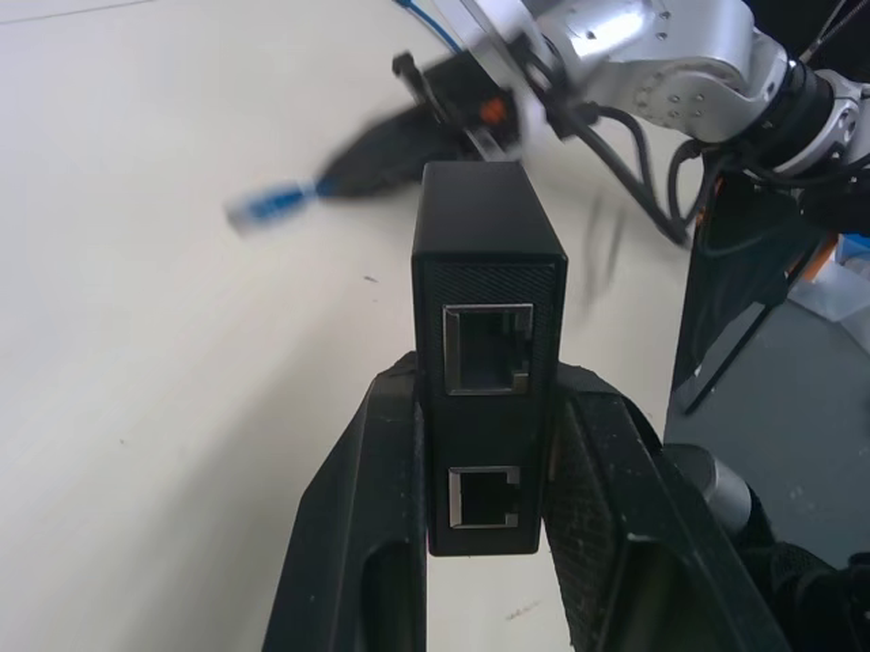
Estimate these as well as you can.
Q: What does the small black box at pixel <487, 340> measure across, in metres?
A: approx. 0.019 metres
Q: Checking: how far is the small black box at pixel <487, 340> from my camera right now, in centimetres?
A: approx. 7.4 centimetres
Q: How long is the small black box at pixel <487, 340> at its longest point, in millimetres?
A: approx. 72 millimetres
